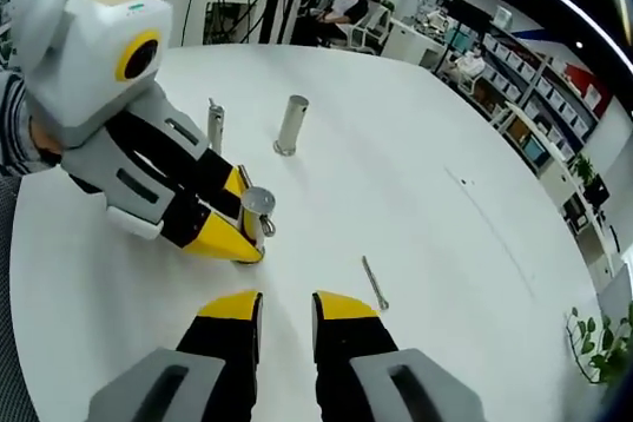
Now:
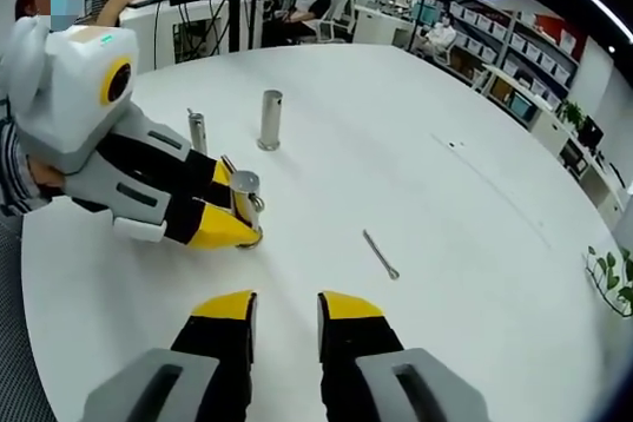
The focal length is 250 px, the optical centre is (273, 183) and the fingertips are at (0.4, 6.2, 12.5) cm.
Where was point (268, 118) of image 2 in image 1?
[289, 123]
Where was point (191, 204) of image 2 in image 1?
[195, 208]
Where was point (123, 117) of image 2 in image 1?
[141, 96]
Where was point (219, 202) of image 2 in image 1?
[226, 210]
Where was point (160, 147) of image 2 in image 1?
[175, 139]
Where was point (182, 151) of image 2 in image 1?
[197, 148]
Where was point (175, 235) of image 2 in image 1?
[171, 236]
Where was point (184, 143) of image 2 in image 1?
[202, 139]
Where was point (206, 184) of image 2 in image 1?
[217, 189]
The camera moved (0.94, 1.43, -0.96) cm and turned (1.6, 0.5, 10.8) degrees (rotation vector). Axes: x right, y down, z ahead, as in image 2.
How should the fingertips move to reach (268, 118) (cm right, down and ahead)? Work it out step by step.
Match in image 1: (289, 123)
Lens distortion: too large to triangulate
Depth ≈ 25.2 cm
Right of the camera ≈ -0.6 cm
Down from the camera ≈ -6.7 cm
Offset = (right, down, depth) - fingertips = (-0.6, -6.7, 25.2) - (0.4, 6.2, 12.5) = (-1.0, -12.9, 12.7) cm
Between the fingers? no
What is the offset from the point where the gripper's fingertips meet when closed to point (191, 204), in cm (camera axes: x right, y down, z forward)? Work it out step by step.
Match in image 1: (195, 208)
Lens distortion: small
Corrected for the turn = (195, 208) rotated by (-1.6, -0.5, -10.8) degrees = (199, 230)
Shift in y = 230 - 204 = 26 px
Pixels from centre = 230 - 183 = 47 px
Depth = (focal length · move down - pixels from centre · move ahead) / shift = (250 · 1.43 - 47 · (-0.96)) / 26 = (357.5 - (-45.12)) / 26 = 402.62 / 26 = 15.5 cm
Right of the camera ≈ -5.3 cm
Down from the camera ≈ 1.4 cm
Offset = (right, down, depth) - fingertips = (-5.3, 1.4, 15.5) - (0.4, 6.2, 12.5) = (-5.7, -4.8, 3.0) cm
Between the fingers? no
